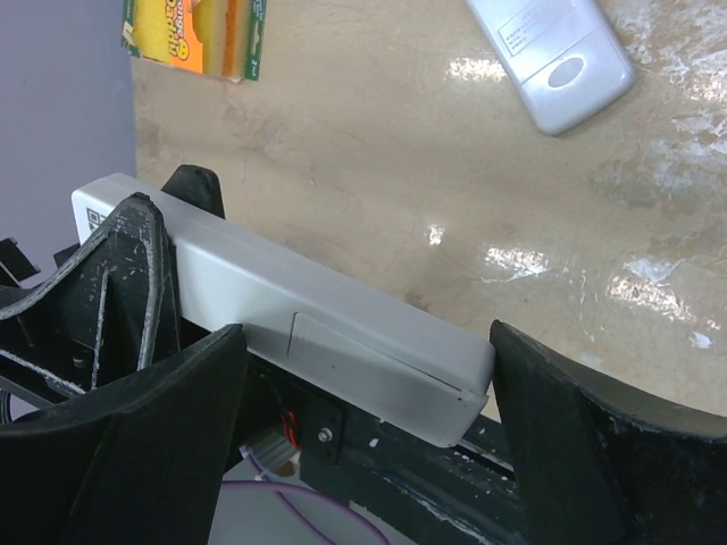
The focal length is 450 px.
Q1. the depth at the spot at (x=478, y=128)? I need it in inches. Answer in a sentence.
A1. By my estimate, the spot at (x=478, y=128) is 11.5 inches from the camera.

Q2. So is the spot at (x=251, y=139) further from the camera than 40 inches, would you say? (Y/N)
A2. N.

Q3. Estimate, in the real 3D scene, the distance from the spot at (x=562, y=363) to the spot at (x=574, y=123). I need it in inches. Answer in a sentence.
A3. The spot at (x=574, y=123) lies at a distance from the spot at (x=562, y=363) of about 7.5 inches.

